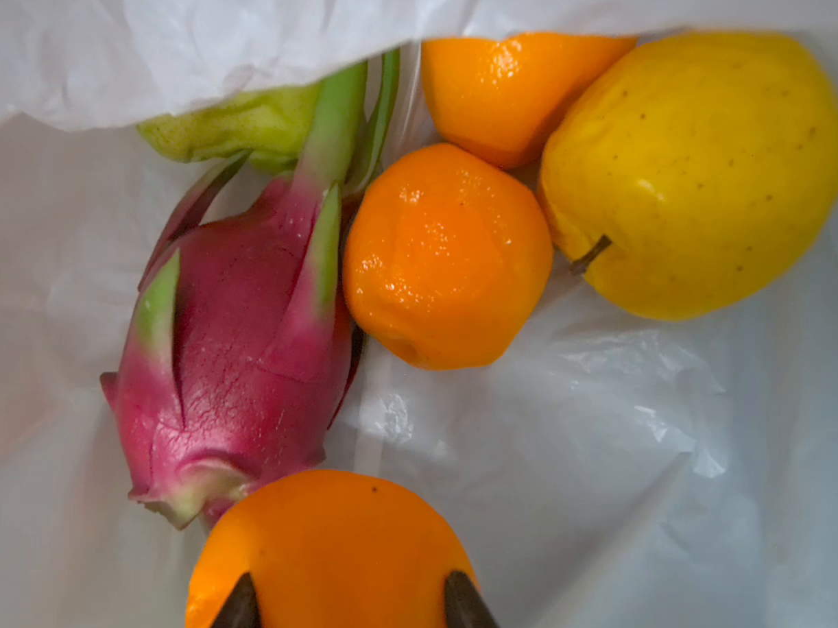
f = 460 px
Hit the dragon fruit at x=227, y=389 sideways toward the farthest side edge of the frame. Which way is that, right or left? right
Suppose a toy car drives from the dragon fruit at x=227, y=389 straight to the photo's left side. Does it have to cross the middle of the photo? no
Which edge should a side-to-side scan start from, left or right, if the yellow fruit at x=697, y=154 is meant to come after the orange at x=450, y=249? left
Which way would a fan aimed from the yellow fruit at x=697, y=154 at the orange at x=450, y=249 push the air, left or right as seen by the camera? left
